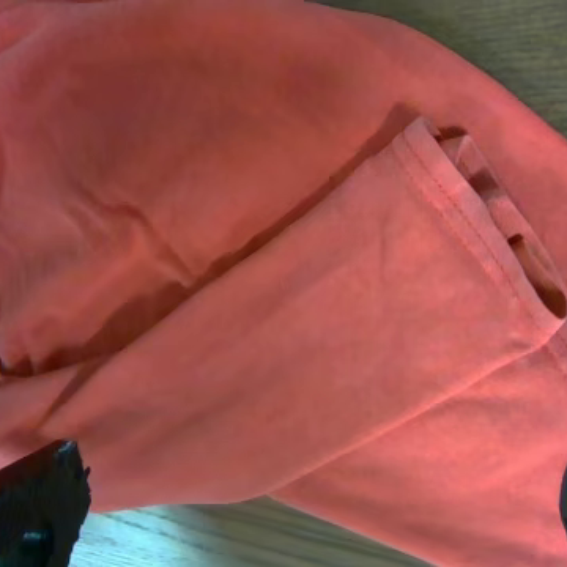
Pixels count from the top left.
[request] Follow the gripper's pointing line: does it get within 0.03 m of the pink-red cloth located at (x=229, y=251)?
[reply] no
